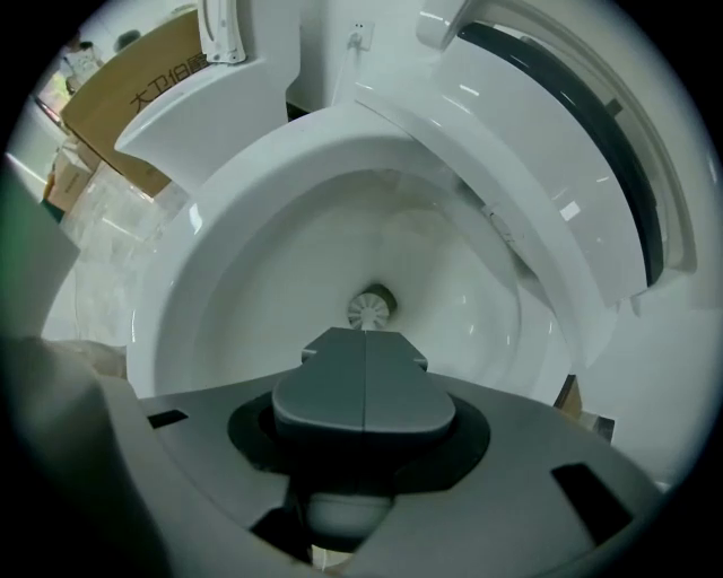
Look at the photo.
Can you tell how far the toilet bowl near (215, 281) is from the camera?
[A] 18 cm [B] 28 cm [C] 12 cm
[C]
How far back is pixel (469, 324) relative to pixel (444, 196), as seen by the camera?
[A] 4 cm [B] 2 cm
[A]
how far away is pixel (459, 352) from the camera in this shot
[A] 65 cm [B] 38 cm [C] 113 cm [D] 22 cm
[D]
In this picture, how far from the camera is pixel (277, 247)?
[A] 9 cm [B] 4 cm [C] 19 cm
[C]
